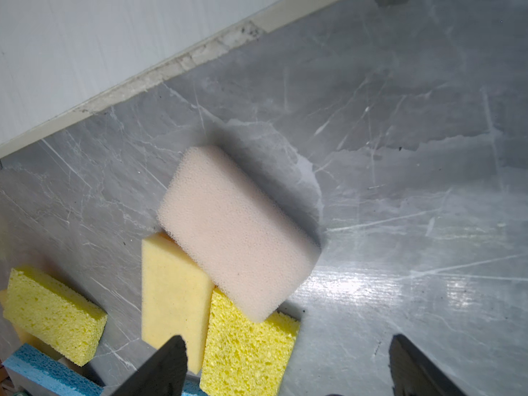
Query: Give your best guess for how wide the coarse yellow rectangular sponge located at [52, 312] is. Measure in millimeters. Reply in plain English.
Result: To grasp the coarse yellow rectangular sponge located at [52, 312], the gripper must open about 76 millimeters.
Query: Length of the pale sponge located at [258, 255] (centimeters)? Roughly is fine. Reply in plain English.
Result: In the real world, the longest dimension of the pale sponge located at [258, 255] is about 11 centimeters.
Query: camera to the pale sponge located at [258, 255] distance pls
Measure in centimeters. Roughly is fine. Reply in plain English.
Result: The pale sponge located at [258, 255] lies at roughly 16 centimeters from the camera.
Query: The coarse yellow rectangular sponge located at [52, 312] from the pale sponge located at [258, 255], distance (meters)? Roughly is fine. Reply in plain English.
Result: The straight-line distance between the coarse yellow rectangular sponge located at [52, 312] and the pale sponge located at [258, 255] is 0.31 meters.
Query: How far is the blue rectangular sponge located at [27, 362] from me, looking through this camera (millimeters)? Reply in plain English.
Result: The estimated depth of the blue rectangular sponge located at [27, 362] from the camera is 311 millimeters.
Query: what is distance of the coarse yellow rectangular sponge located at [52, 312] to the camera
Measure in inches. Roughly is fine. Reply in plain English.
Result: The coarse yellow rectangular sponge located at [52, 312] has a depth from the camera of 12 inches.
